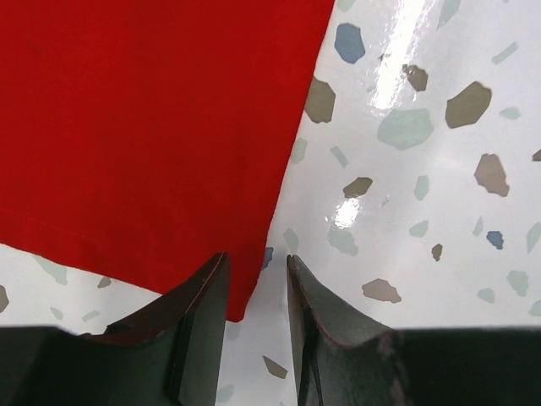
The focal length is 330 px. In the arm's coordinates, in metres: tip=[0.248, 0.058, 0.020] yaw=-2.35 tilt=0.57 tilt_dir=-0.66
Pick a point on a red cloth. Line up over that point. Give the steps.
Red cloth: pixel (150, 113)
Where the gripper would land: (260, 248)
Error right in the picture ≈ -0.049 m
Error up in the picture ≈ 0.063 m
Picture right, in the arm's axes = (cos(yaw), sin(yaw)) = (cos(-2.35), sin(-2.35)) = (-0.703, -0.711)
Picture up, in the arm's axes = (-sin(yaw), cos(yaw)) = (0.711, -0.703)
Move = error right × picture right + error up × picture up = -0.049 × (-0.703, -0.711) + 0.063 × (0.711, -0.703) = (0.079, -0.009) m
New position = tip + move = (0.248, 0.058) + (0.079, -0.009) = (0.327, 0.049) m
Length of the move = √(0.079² + (-0.009)²) = 0.080 m
Already lined up (within 0.02 m)? 0.080 ≥ 0.02, so no
